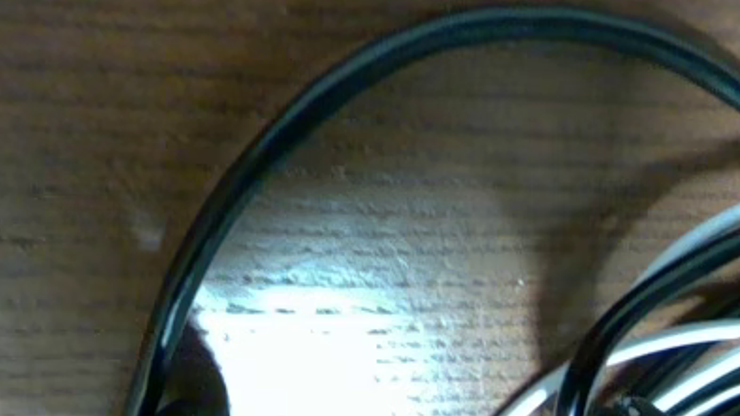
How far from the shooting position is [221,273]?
0.088 meters

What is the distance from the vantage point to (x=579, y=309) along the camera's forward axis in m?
0.103

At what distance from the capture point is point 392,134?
8.4 centimetres

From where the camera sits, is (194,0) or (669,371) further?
(669,371)

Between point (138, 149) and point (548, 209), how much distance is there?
0.059m

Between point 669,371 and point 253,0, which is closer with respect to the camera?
point 253,0

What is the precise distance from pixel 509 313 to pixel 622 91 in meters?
0.039

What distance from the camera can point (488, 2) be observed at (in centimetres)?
7.9

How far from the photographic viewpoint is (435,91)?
0.272 feet

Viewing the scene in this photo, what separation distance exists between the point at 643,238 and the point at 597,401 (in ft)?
0.109

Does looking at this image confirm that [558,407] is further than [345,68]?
Yes

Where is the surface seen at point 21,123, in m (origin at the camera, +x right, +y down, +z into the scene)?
(-0.042, -0.010, 0.076)

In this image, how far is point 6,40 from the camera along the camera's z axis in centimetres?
7.2

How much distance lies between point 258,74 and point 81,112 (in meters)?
0.022

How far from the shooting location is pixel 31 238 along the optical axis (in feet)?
0.268

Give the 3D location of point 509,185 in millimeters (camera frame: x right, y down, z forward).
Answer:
(21, -3, 91)

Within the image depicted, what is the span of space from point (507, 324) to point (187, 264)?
0.170 ft

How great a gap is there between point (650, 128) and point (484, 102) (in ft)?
0.091

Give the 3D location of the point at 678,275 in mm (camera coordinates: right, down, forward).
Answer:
(51, 11, 97)

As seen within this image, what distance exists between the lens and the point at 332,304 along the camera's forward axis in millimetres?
94

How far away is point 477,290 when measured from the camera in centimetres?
9.7
